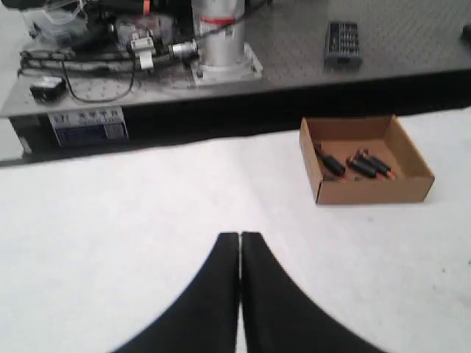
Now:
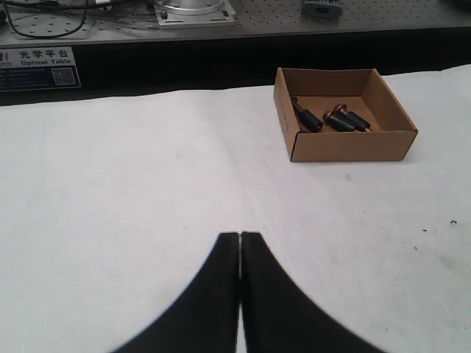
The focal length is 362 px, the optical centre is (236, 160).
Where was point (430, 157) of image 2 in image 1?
[451, 198]
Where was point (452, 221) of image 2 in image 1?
[469, 262]
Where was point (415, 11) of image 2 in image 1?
[434, 55]
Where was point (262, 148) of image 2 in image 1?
[288, 192]
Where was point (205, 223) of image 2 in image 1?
hidden
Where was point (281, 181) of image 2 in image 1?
[306, 223]
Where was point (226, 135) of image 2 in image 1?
[255, 181]
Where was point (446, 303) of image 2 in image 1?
[463, 341]
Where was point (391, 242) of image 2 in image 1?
[411, 282]
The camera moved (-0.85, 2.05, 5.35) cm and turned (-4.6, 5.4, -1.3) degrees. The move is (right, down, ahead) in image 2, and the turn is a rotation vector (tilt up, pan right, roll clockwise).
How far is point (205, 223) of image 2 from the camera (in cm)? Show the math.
Match in image 1: hidden, so can't triangulate
Depth ≈ 37.8 cm
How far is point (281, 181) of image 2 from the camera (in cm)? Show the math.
Match in image 1: (306, 223)
Lens distortion: small
Corrected for the turn = (306, 223) rotated by (4.6, -5.4, 1.3) degrees = (269, 194)
Shift in y = 194 - 181 = 13 px
Pixels from centre = 194 - 160 = 34 px
Depth = (focal length * move down - pixels from centre * move ahead) / shift = (362 * 2.05 - 34 * 5.35) / 13 = (742.1 - 181.9) / 13 = 560.2 / 13 = 43.1 cm
